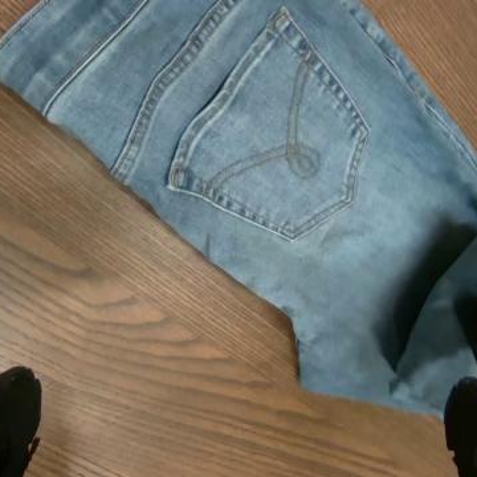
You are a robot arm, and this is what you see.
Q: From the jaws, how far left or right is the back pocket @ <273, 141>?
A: It comes to 20 millimeters to the right.
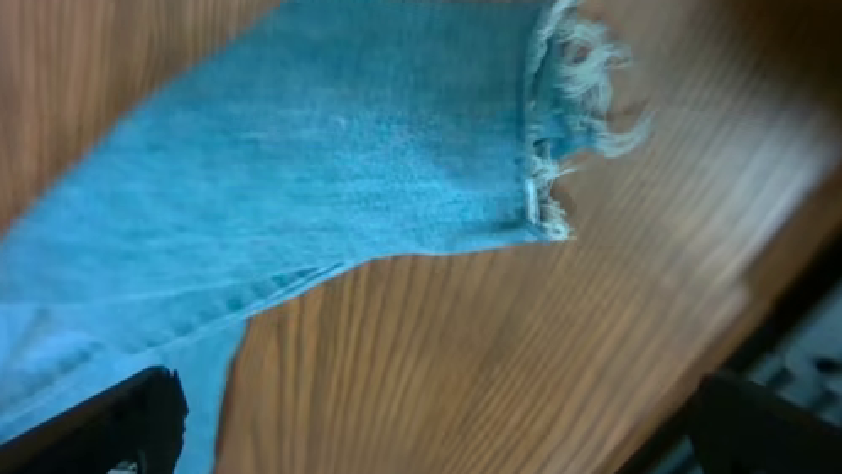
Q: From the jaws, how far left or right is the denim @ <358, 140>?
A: It comes to 34 millimeters to the left.
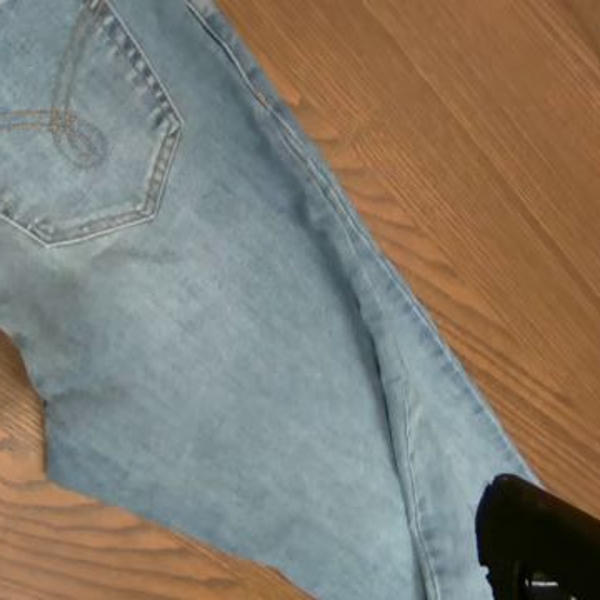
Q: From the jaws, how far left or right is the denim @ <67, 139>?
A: It comes to 92 millimeters to the left.
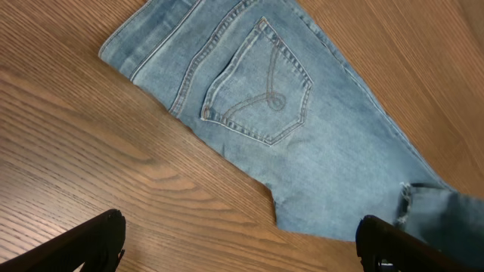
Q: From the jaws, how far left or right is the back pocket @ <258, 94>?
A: It comes to 20 millimeters to the right.
